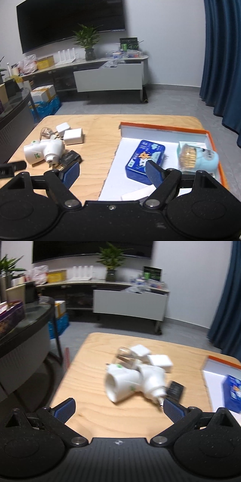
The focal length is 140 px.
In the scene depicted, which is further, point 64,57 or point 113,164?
point 64,57

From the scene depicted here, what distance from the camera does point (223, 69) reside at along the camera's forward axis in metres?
0.933

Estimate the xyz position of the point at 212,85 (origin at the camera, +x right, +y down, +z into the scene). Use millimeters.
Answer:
(936, -372, 1148)

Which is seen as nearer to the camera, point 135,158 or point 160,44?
point 135,158

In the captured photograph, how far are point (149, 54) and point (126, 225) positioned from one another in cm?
163.7

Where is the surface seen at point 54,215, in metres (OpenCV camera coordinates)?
(-0.026, 0.038, 0.041)

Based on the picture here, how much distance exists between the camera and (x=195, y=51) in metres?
1.298

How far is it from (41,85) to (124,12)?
123.7 centimetres

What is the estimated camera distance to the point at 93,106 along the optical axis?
1375 mm

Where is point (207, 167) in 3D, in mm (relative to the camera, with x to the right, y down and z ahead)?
(150, 76, 192)

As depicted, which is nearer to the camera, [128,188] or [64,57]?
[128,188]

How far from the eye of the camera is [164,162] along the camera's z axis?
28.8 cm

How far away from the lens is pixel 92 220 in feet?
0.141

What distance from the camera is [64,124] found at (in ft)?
1.307

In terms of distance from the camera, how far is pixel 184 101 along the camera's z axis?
138.3cm

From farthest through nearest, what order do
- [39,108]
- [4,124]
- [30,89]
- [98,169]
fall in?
[30,89] > [39,108] > [4,124] > [98,169]

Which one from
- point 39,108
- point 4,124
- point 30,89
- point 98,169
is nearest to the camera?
point 98,169

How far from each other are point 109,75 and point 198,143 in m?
0.991

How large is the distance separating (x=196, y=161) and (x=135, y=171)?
0.360 ft

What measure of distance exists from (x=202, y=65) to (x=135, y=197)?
1.732 metres

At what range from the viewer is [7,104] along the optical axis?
0.541m

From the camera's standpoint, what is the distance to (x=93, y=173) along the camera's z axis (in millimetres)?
278

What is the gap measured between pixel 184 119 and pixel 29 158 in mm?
472
